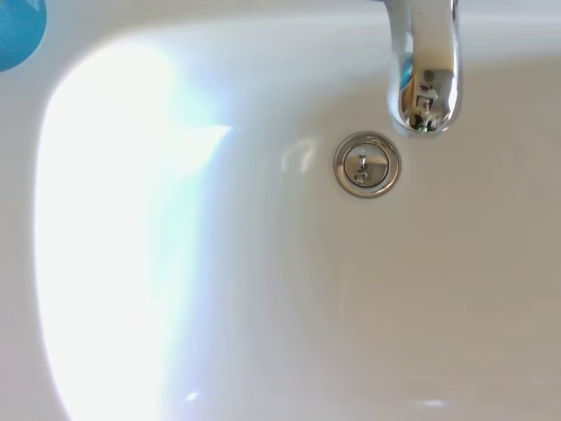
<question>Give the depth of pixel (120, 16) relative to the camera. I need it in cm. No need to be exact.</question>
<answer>It's roughly 34 centimetres from the lens.</answer>
